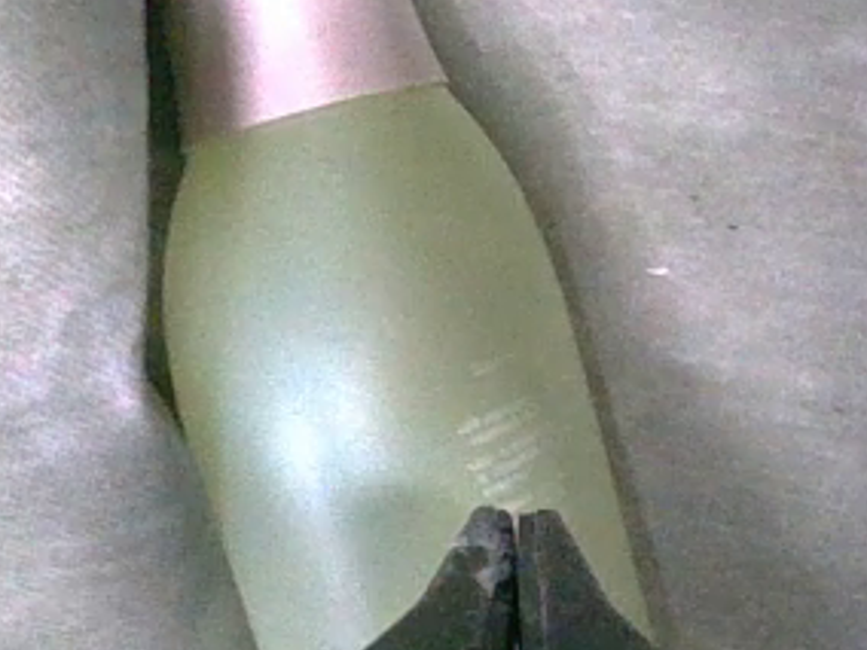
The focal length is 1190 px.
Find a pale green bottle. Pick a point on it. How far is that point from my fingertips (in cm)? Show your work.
Where the fingertips would meet: at (518, 537), depth ≈ 14.9 cm
Pale green bottle: at (380, 379), depth ≈ 18.6 cm
Forward = object depth − fingertip depth = 18.6 − 14.9 = 3.7 cm
Right of the fingertips ≈ -2.2 cm
Down from the fingertips ≈ -2.0 cm
Total distance = √(forward² + right² + down²) = √(3.7² + (-2.2)² + (-2.0)²) = 4.7 cm
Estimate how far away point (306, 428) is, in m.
0.19
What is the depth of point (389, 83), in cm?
19.4
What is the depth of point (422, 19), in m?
0.22
